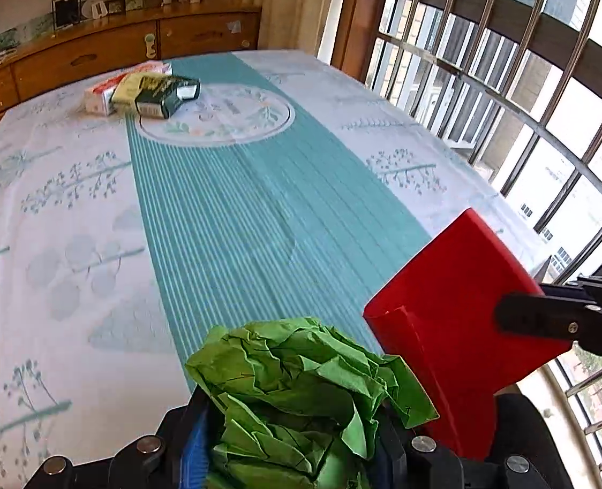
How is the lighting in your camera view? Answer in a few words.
Bright daylight from the window
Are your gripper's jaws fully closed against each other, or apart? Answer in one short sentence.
The jaws are apart, with something between them.
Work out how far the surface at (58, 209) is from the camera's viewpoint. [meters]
0.259
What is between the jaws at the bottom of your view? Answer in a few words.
A crumpled green paper ball
